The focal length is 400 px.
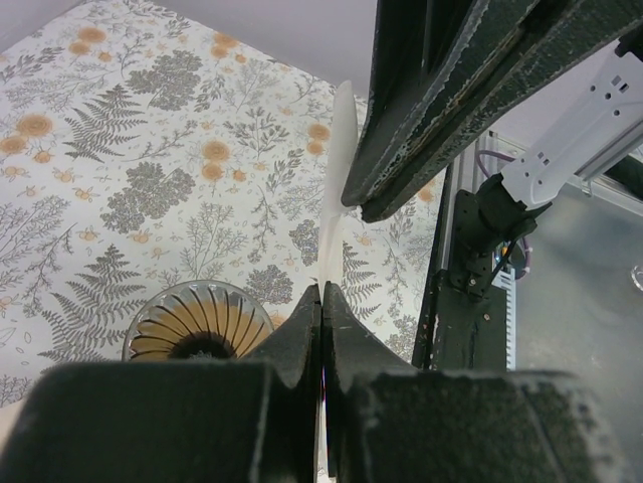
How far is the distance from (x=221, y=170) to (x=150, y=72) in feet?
0.736

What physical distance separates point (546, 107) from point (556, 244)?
26.9 cm

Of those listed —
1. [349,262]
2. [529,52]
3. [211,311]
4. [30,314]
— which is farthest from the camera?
[349,262]

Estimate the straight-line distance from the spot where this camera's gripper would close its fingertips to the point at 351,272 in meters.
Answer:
0.406

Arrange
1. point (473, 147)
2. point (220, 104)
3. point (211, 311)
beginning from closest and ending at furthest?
1. point (211, 311)
2. point (220, 104)
3. point (473, 147)

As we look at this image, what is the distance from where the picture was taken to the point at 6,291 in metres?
0.418

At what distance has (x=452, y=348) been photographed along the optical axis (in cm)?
53.4

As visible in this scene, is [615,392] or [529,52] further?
[615,392]

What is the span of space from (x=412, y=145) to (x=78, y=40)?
29.11 inches

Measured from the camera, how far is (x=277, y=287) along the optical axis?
1.674 feet

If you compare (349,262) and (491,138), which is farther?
(491,138)

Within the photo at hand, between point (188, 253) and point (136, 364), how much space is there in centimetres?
49.2

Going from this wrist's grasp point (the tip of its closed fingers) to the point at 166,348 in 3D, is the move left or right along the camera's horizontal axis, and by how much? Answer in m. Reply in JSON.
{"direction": "left", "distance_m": 0.130}

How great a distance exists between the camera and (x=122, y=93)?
599 mm

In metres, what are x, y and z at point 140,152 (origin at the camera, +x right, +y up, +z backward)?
(-0.265, 0.128, -0.554)

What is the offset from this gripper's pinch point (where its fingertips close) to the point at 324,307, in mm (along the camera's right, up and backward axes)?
(1, 0, 32)

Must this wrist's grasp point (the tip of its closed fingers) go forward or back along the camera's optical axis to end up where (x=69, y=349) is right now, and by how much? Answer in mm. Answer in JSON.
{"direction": "forward", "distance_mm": 258}

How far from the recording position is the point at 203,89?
653 millimetres

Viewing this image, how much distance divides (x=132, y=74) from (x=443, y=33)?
2.171ft

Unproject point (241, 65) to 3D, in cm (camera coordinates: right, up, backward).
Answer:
(-15.6, 32.0, -70.9)

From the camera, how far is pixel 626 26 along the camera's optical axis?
0.283 feet

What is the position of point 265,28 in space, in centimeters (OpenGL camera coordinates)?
(-12.0, 41.4, -75.7)

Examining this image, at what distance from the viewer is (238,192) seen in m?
0.568

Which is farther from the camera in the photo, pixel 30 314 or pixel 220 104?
pixel 220 104

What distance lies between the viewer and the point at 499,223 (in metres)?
0.540

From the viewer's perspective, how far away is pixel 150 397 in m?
0.032

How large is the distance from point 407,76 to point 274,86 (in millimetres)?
650
